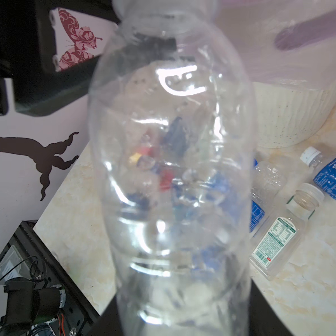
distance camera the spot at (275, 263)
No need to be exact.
The camera is 0.28 m from the spot at (275, 263).
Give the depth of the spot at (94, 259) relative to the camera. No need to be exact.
About 0.50 m.
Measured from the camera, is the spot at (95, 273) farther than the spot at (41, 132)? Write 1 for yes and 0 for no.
0
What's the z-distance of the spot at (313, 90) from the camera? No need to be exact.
It's 0.19 m away.
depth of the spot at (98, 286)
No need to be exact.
About 0.47 m from the camera.
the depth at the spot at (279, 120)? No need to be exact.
It's 0.30 m away.
